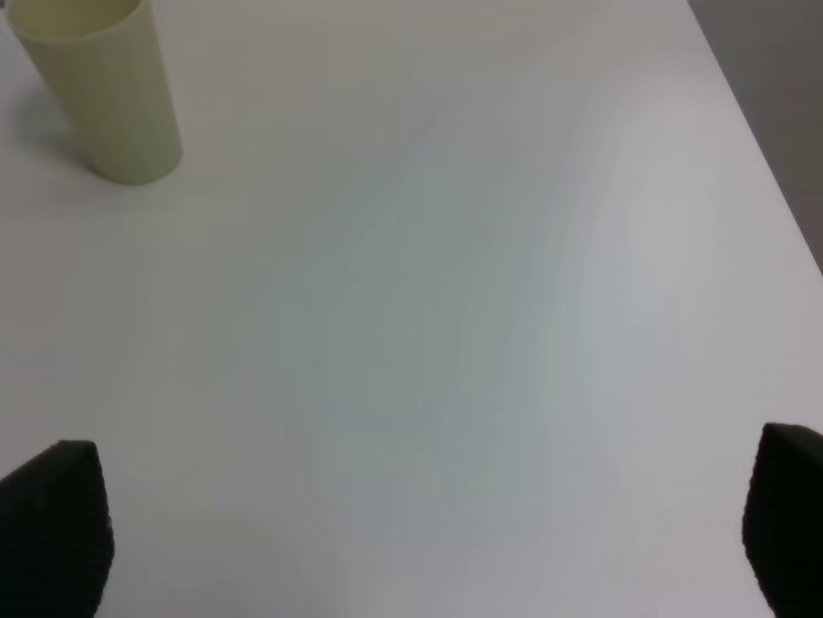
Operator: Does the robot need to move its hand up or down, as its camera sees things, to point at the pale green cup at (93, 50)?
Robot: Up, in its own frame.
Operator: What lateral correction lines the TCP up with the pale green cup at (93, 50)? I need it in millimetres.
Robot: Just about 130 millimetres to the left.
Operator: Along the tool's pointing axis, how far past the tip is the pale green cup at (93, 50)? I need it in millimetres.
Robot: Roughly 256 millimetres ahead of the tips.
